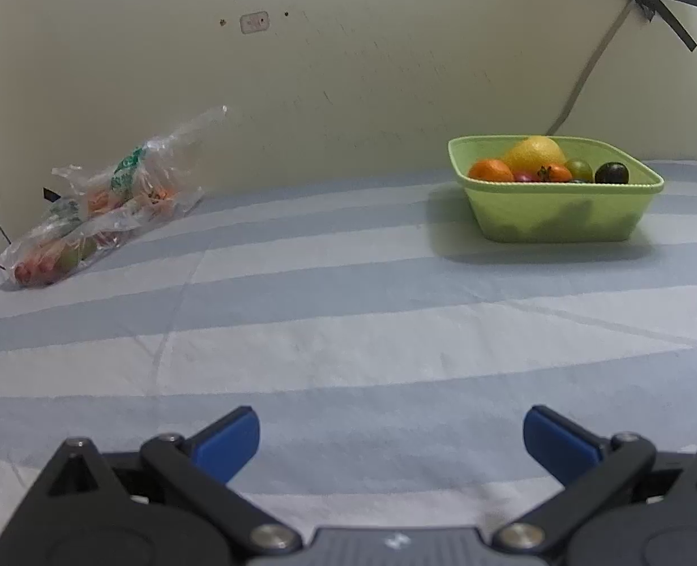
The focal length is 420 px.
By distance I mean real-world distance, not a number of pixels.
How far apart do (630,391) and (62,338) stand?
1.343ft

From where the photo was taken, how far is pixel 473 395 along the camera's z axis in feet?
0.64

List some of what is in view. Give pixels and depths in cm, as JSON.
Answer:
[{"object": "plastic bag", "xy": [99, 213], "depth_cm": 45.3}, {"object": "striped tabletop", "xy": [388, 320], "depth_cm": 25.3}, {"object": "green basket", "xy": [557, 213], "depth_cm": 27.8}]

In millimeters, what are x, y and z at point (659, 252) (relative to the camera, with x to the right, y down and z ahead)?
(244, -29, 268)

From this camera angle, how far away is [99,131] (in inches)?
19.06

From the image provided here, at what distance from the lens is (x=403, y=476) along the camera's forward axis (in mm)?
164

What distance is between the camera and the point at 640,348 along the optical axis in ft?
0.63

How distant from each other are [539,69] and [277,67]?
1.051 feet

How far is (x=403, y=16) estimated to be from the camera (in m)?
0.42

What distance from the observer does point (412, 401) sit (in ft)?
0.65

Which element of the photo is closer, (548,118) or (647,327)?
(647,327)

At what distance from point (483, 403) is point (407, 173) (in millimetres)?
366

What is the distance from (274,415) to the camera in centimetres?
20.4

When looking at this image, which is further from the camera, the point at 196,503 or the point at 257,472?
the point at 257,472

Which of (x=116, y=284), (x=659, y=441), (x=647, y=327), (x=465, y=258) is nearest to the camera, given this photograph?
(x=659, y=441)

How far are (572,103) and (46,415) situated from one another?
0.64 meters

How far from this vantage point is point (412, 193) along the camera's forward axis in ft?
1.42

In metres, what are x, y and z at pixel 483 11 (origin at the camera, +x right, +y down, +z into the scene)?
(0.149, -0.328, 0.406)
